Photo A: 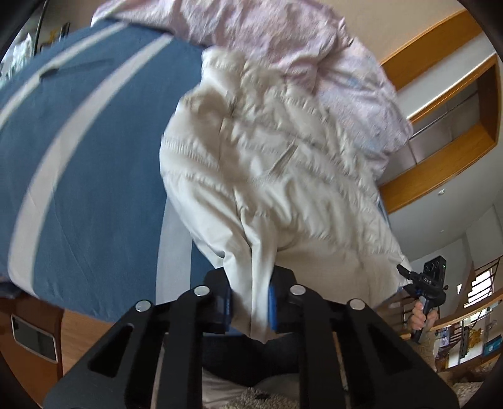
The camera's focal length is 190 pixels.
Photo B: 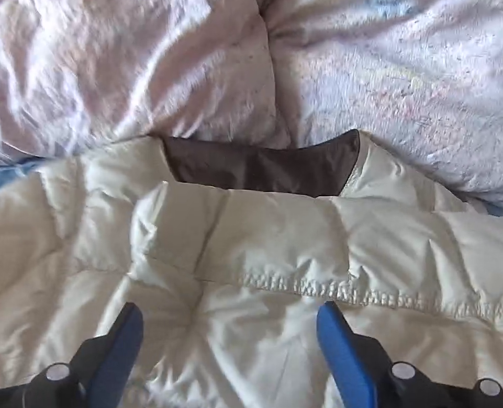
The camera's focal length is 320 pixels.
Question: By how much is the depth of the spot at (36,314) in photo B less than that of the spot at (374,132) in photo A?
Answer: 15.5 inches.

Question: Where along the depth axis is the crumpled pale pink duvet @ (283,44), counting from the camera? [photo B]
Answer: 12.3 inches.

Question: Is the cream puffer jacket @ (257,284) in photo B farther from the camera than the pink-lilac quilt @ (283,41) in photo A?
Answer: No.

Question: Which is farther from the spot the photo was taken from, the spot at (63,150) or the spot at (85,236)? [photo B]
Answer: The spot at (63,150).

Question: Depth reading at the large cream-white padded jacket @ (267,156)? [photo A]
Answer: 8.1 inches.

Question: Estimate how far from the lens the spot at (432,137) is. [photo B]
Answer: 10.9 inches.

